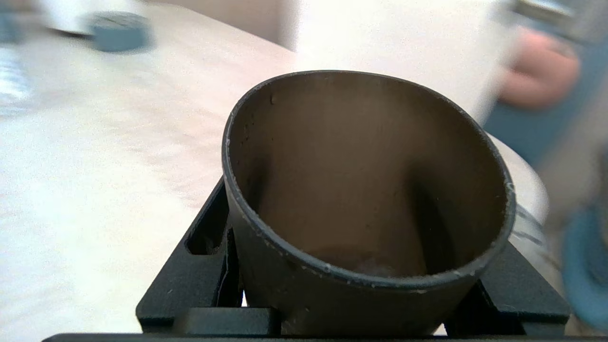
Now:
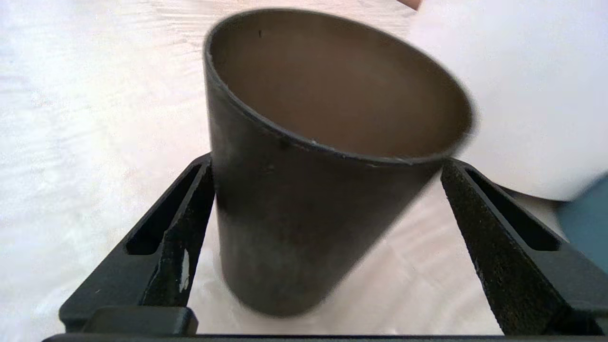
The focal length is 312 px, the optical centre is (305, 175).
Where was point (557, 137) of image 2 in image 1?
hidden
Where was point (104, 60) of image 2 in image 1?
[69, 179]
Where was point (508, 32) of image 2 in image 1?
hidden
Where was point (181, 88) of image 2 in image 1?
[128, 189]
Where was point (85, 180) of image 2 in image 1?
[64, 277]
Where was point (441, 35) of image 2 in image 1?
hidden
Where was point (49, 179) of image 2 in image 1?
[40, 281]
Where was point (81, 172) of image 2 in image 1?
[61, 271]
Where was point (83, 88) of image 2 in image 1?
[56, 207]
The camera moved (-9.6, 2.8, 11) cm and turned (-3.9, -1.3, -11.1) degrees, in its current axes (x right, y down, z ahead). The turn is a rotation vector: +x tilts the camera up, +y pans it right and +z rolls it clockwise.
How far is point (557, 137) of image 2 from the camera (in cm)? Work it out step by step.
Same point in image 1: hidden, so can't triangulate
Depth ≈ 20.9 cm
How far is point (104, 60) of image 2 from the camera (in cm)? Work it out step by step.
Same point in image 1: (69, 179)
Lens distortion: small
Corrected for the turn = (69, 179) rotated by (3.9, 1.3, 11.1) degrees = (84, 114)
Shift in y = 114 − 60 = 54 px
Pixels from centre = 114 − 175 = -61 px
Depth = (focal length × move down − pixels from centre × move ahead) ÷ shift = (312 × 2.8 − (-61) × 11) ÷ 54 = (873.6 − (-671)) ÷ 54 = 1544.6 ÷ 54 = 28.6 cm
